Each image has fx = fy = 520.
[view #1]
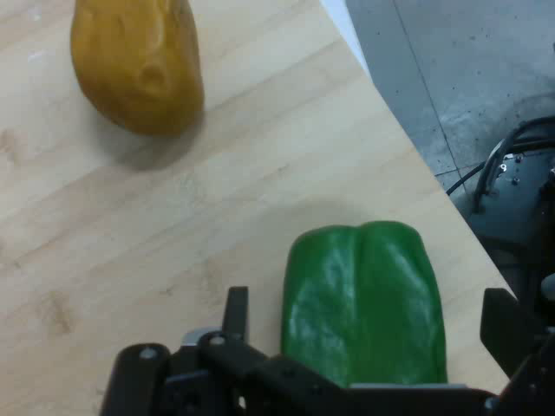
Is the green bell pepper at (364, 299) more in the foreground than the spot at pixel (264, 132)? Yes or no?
yes
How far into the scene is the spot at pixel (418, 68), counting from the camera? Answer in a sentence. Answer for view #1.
It's 90.5 cm away.
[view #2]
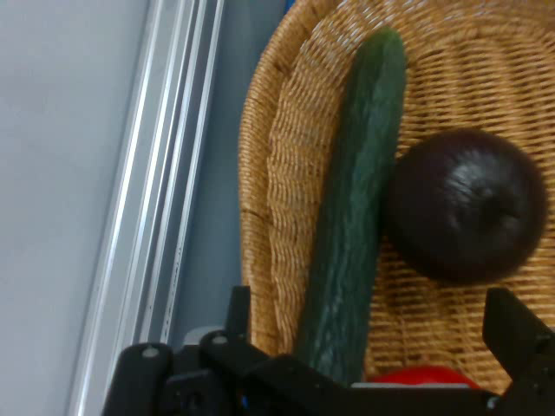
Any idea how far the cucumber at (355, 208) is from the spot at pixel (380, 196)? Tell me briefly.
Around 1.6 cm.
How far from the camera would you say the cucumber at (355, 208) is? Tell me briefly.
28.8 cm from the camera.
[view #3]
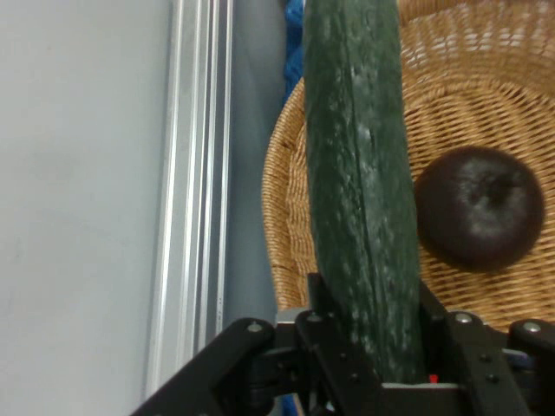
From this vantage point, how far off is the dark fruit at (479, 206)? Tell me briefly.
Around 32.0 cm.
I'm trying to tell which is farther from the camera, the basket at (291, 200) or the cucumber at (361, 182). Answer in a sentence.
That's the basket.
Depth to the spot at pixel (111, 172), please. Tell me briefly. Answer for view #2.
Somewhere near 50.6 cm.
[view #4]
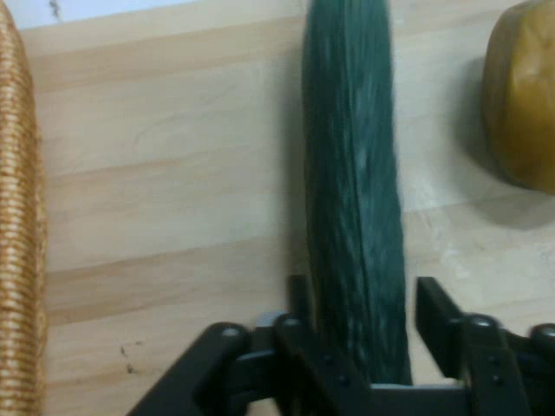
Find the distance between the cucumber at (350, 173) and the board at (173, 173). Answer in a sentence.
I'd say 10.4 cm.
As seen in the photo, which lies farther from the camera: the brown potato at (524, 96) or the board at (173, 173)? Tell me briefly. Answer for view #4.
the board
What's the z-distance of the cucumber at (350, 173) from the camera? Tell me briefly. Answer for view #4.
Estimated at 18.4 cm.
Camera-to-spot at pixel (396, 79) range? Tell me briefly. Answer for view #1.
Maybe 90.4 cm.
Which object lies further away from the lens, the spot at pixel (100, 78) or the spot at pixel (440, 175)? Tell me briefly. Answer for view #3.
Probably the spot at pixel (100, 78).
